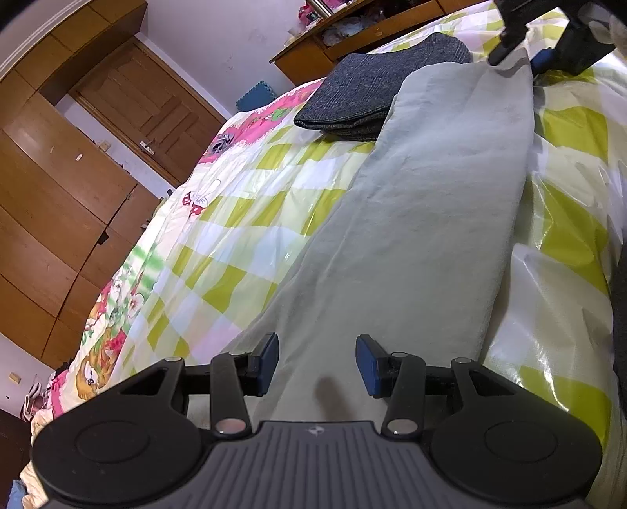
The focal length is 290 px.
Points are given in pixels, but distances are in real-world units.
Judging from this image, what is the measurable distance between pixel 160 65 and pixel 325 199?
10.366 feet

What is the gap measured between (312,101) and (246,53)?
215.0 cm

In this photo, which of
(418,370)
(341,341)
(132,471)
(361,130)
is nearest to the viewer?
(132,471)

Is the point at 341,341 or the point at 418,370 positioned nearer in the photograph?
the point at 418,370

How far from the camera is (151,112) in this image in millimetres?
2206

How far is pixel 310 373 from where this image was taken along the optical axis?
0.535 feet

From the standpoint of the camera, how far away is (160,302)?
19.11 inches

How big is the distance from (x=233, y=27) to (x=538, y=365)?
8.260ft

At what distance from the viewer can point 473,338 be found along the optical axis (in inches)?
4.41

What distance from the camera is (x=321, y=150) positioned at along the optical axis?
36.2 centimetres

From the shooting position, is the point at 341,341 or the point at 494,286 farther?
the point at 341,341

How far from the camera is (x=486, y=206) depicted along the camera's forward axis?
0.136 meters

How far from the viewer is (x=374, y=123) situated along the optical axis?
0.292 metres

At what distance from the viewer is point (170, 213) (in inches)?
32.06

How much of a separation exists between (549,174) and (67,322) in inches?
99.22

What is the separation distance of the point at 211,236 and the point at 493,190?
419 mm

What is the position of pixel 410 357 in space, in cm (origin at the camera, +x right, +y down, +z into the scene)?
(3.4, 3.1, 9.7)

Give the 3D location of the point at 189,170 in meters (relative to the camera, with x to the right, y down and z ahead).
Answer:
(-1.234, -0.989, 2.571)

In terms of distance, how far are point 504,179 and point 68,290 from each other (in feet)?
7.926

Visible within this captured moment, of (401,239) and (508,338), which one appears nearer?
(508,338)

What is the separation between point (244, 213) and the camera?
0.422 m

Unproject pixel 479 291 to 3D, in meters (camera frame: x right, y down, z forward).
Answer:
(0.076, 0.009, 0.120)

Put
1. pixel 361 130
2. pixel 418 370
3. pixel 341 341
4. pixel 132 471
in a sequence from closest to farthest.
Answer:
1. pixel 132 471
2. pixel 418 370
3. pixel 341 341
4. pixel 361 130
